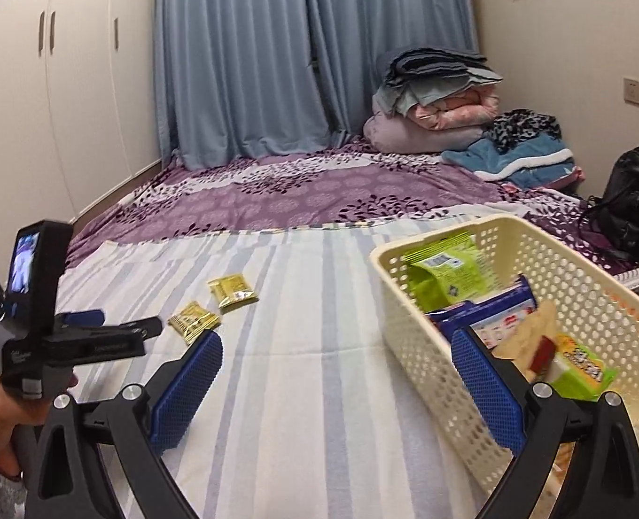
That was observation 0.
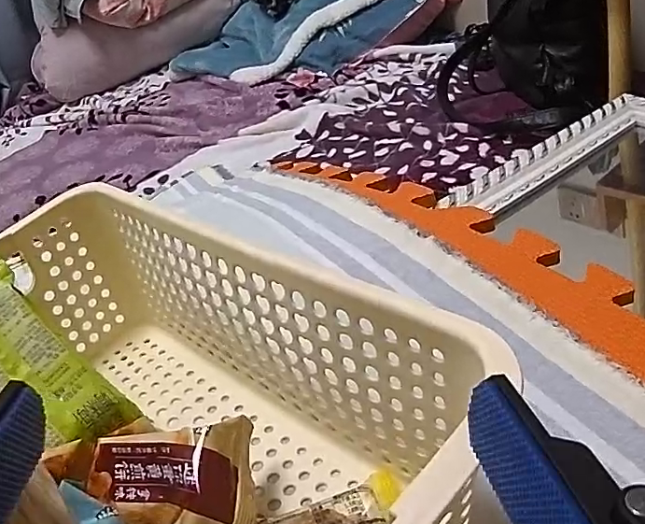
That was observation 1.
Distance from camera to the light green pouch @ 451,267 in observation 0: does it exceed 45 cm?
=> no
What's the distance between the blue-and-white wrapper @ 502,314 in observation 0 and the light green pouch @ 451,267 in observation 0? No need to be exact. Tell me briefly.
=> Roughly 6 cm.
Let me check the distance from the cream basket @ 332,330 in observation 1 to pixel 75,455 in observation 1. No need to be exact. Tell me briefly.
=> About 13 cm apart.
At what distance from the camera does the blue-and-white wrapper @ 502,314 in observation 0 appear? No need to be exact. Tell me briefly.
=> Depth: 20 cm.
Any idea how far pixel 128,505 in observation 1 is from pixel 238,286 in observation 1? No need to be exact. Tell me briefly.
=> ~11 cm
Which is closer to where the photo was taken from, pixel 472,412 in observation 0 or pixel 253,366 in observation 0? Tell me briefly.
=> Pixel 472,412 in observation 0.
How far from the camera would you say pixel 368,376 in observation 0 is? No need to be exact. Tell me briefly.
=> Roughly 26 cm from the viewpoint.
